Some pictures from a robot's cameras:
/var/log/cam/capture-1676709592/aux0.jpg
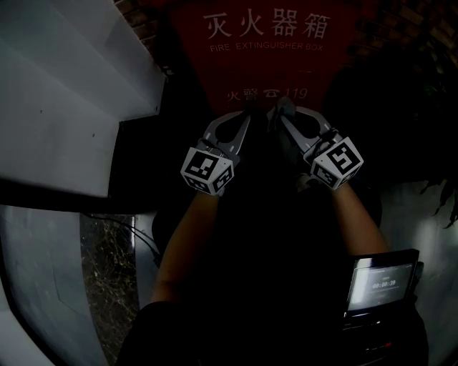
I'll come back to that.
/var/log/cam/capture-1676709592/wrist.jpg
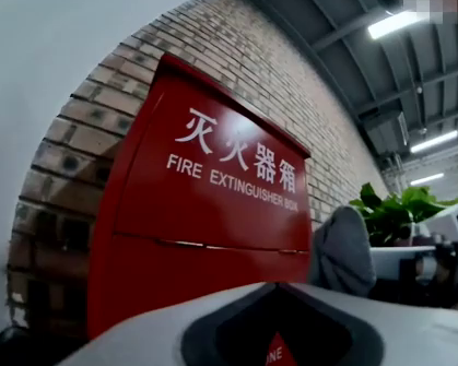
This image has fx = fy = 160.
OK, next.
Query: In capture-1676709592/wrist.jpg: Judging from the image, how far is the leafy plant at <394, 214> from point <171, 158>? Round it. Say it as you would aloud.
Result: Fifty-seven centimetres
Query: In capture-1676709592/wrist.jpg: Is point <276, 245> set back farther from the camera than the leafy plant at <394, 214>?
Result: Nope
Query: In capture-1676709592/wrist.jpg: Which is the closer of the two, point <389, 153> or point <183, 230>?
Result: Point <183, 230>
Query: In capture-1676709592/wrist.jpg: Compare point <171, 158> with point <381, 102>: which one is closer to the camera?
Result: Point <171, 158>
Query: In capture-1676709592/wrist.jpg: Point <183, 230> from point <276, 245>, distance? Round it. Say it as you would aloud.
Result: Fourteen centimetres
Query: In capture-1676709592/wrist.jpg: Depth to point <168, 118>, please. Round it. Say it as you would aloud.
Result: Twenty centimetres
